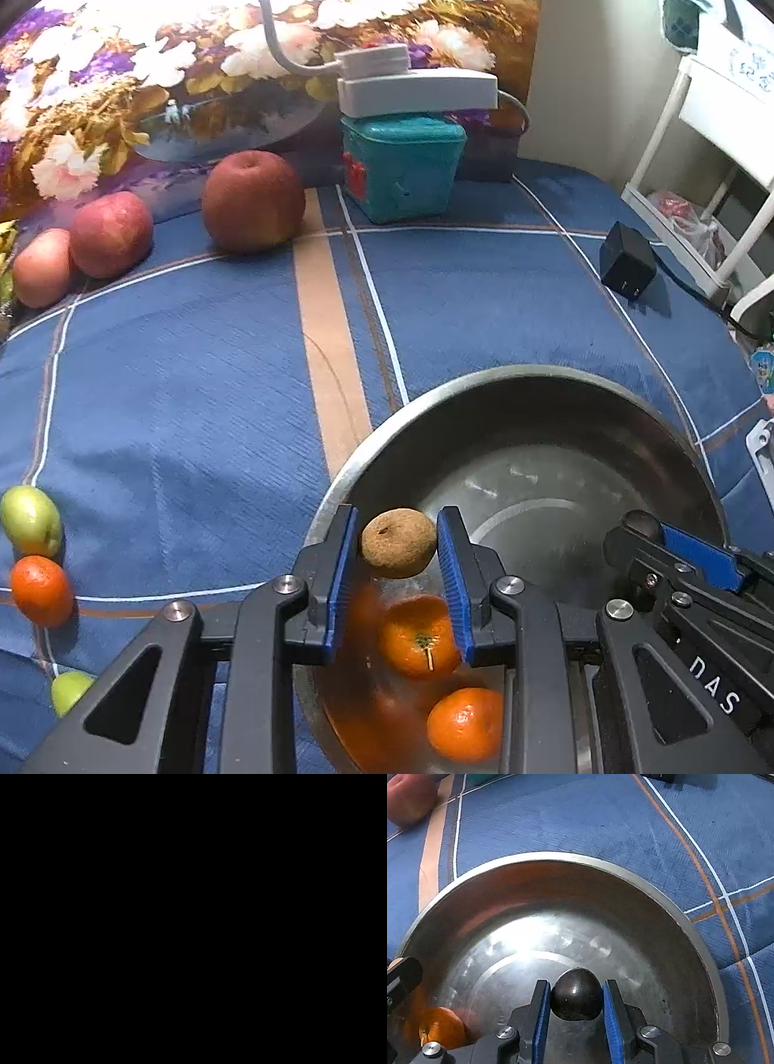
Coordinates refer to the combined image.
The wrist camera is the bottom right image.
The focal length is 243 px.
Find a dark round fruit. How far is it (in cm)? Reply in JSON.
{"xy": [576, 994], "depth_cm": 11.1}
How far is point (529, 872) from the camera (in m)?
0.159
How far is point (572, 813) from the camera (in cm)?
19.9
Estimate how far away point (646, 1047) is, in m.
0.072
